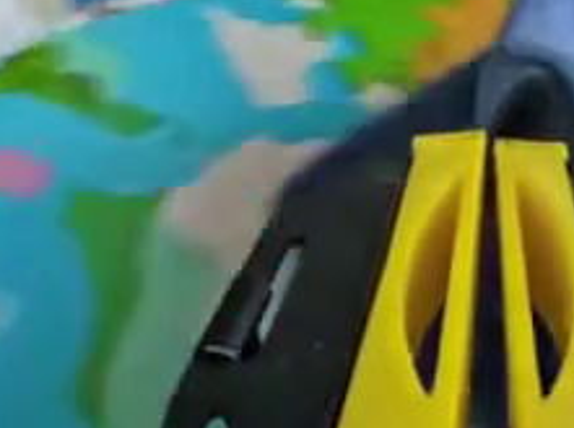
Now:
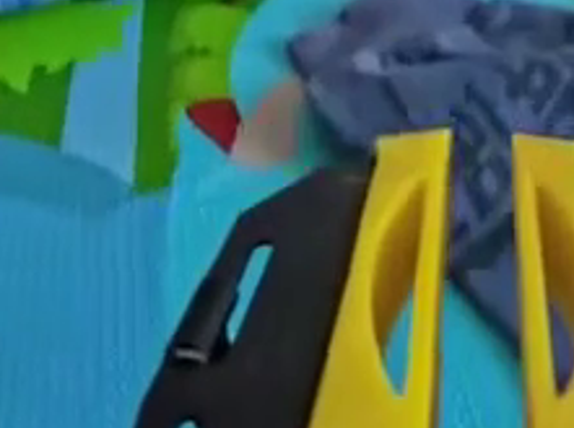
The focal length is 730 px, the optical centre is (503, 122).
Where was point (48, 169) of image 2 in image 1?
out of view
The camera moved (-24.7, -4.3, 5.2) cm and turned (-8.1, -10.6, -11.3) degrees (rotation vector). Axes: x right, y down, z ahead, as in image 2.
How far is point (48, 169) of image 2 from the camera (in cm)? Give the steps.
Same point in image 1: out of view, so can't triangulate
Depth ≈ 36.5 cm
